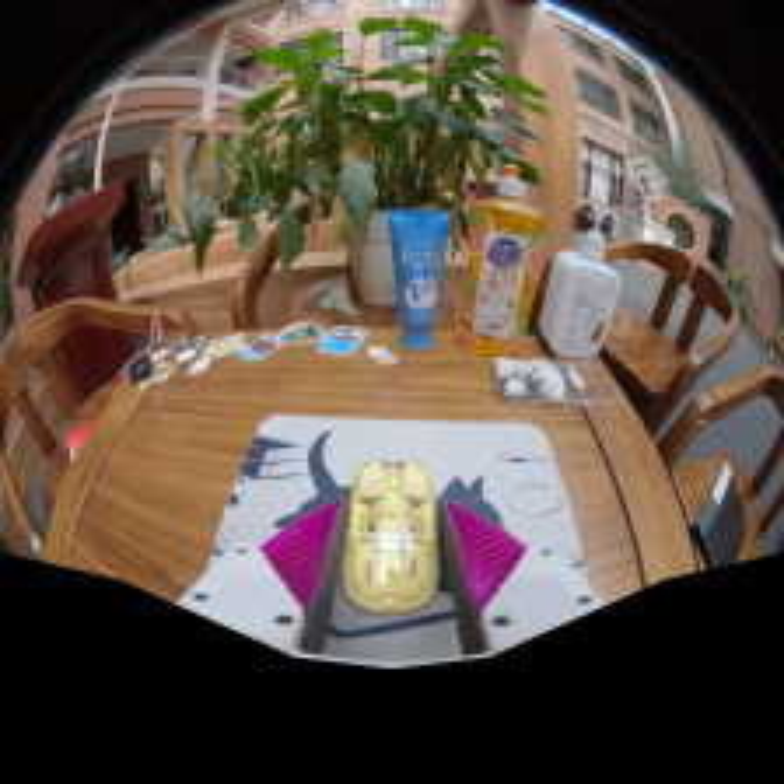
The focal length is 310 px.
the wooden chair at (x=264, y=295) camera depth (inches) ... 54.0
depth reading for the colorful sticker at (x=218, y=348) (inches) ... 14.6
